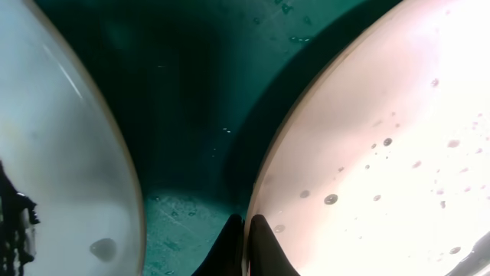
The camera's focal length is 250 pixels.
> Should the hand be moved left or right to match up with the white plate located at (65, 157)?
left
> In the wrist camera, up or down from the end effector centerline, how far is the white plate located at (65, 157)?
up 3.4 centimeters
